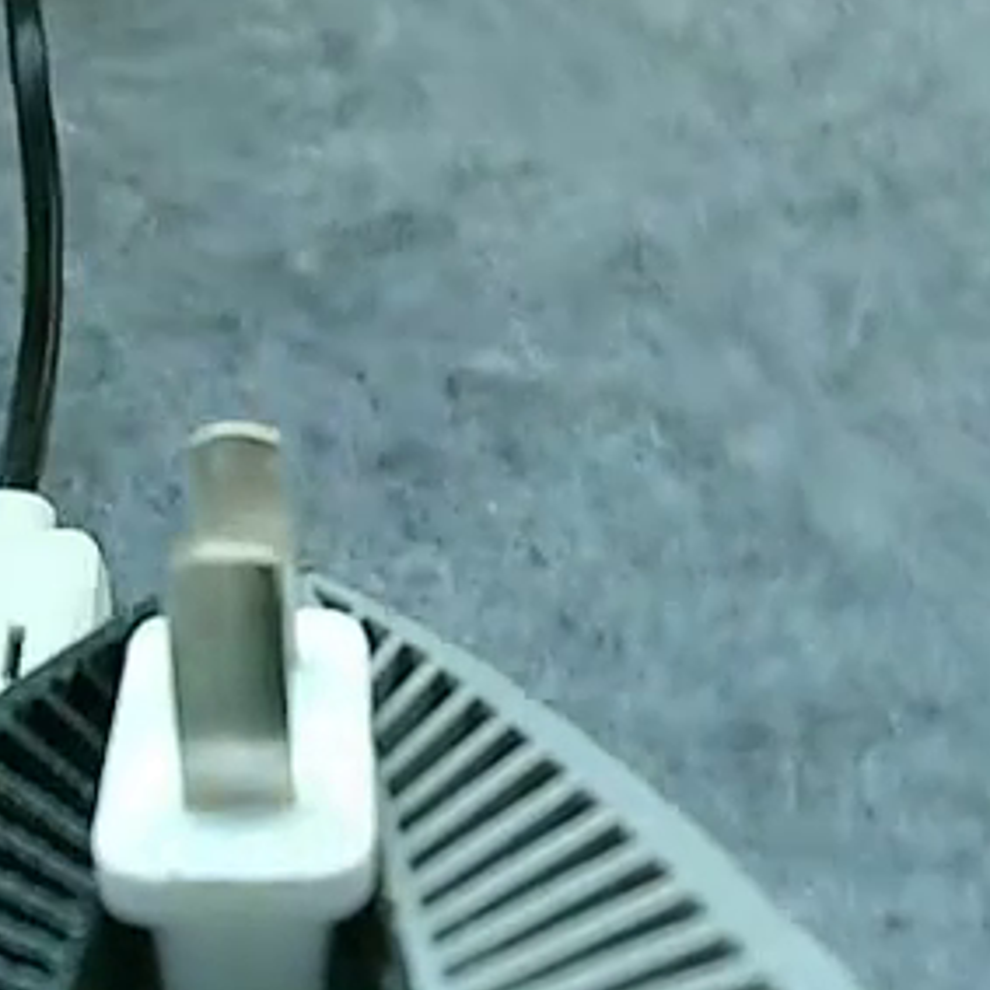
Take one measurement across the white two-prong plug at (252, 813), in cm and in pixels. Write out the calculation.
Actual size: about 1.7 cm
Opposite edges: (96, 813), (376, 813)
Apparent size = 376 - 96 = 280 px
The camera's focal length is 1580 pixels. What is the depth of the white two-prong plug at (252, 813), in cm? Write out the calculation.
Distance = focal length * actual size / apparent size = 1580 * 1.7 / 280 = 9.6 cm
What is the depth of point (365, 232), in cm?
23.9
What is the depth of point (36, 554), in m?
0.186
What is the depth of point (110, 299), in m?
0.230
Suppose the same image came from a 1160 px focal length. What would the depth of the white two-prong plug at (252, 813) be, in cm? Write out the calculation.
Distance = focal length * actual size / apparent size = 1160 * 1.7 / 280 = 7.0 cm
